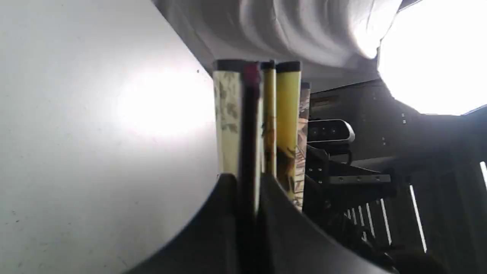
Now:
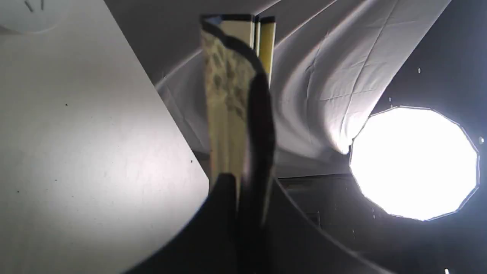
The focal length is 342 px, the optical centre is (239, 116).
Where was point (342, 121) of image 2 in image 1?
[368, 20]
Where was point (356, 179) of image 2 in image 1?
[385, 83]
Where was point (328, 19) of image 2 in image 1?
out of view
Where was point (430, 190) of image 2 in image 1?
[466, 83]
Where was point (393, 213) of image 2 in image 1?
[426, 112]
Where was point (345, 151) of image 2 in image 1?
[373, 55]
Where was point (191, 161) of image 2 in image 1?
[197, 71]
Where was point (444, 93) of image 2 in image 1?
out of view
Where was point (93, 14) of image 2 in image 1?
out of view
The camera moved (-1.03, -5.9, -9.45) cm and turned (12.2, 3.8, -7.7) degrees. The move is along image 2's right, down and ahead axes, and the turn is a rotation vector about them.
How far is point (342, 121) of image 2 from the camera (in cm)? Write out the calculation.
Match in image 1: (368, 20)
Lens distortion: small
With the camera's turn undone = (368, 20) rotated by (-12.2, -3.8, 7.7) degrees = (345, 112)
Parallax in y = 112 - 121 = -9 px, too small to triangulate
Estimated depth ≈ 247.0 cm
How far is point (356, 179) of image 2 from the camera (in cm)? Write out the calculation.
Match in image 1: (385, 83)
Lens distortion: small
With the camera's turn undone = (385, 83) rotated by (-12.2, -3.8, 7.7) degrees = (358, 174)
Parallax in y = 174 - 179 = -5 px, too small to triangulate
Estimated depth ≈ 298.8 cm
